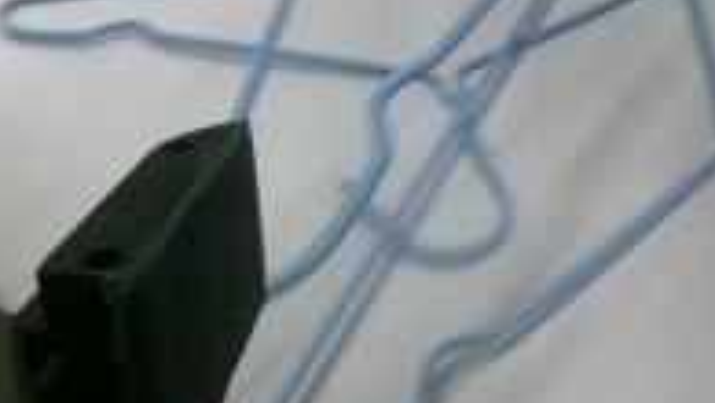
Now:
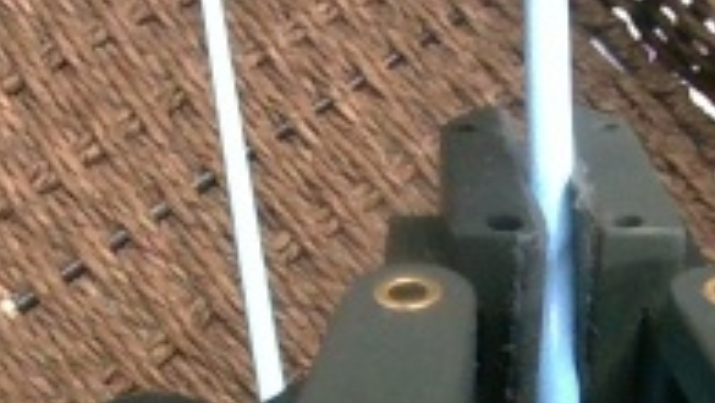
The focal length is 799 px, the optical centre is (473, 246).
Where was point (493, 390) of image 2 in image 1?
on the gripper
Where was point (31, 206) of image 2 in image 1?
out of view
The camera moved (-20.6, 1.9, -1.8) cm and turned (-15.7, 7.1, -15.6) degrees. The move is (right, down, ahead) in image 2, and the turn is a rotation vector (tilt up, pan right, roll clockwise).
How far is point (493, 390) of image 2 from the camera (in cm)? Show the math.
Same point in image 1: it moves with the camera, so can't triangulate
Depth ~ 9.3 cm
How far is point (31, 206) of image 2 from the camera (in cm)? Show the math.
Same point in image 1: out of view, so can't triangulate
Depth ~ 18.1 cm
